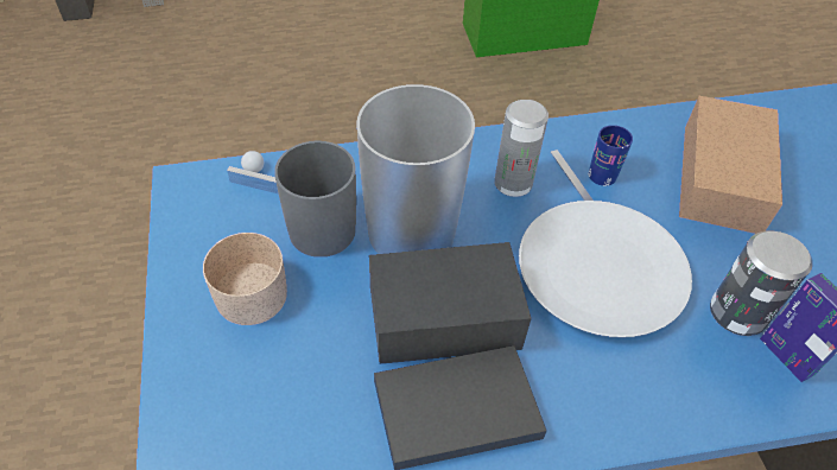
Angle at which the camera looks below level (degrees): 51 degrees
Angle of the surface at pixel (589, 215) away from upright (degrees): 68 degrees
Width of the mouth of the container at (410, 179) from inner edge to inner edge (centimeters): 12.5 cm
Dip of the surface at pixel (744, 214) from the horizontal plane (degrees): 90 degrees
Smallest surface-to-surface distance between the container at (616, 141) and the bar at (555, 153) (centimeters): 1.7 cm
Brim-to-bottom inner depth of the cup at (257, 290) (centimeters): 5.8 cm
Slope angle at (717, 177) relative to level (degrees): 0 degrees
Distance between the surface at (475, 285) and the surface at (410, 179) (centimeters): 14.2 cm
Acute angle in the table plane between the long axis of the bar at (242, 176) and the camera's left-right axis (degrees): 16 degrees
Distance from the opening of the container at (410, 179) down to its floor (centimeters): 18.9 cm
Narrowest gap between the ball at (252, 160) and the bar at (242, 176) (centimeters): 0.7 cm
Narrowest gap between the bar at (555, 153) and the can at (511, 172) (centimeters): 5.1 cm
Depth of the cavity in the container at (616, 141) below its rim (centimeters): 7.3 cm
